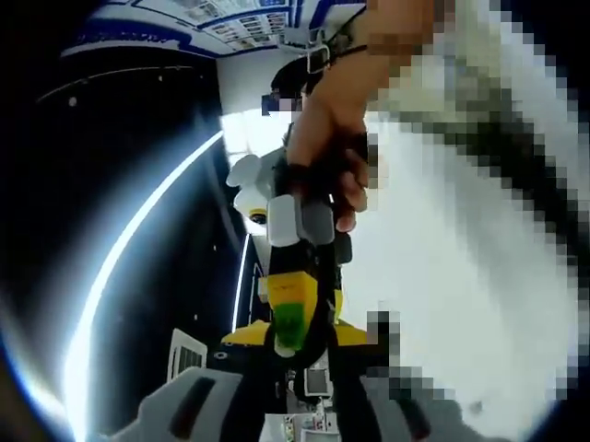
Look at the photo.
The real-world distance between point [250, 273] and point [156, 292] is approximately 407 cm.
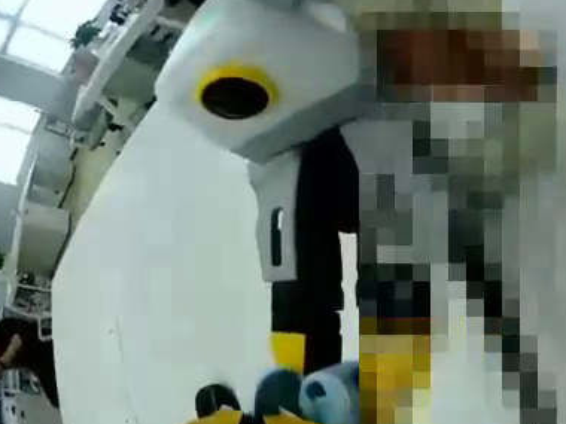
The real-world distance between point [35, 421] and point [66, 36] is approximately 475 cm.
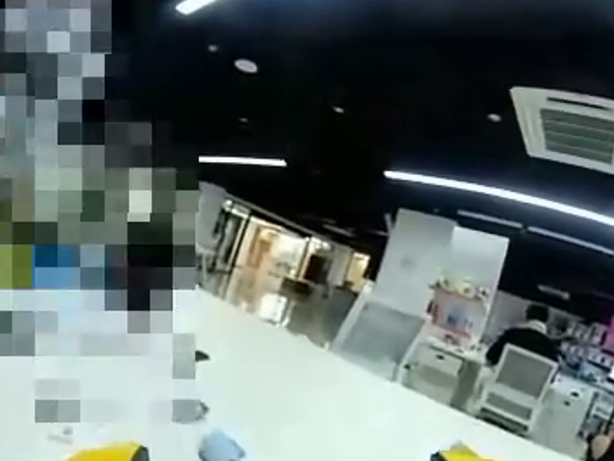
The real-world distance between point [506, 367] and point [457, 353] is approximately 67 cm.
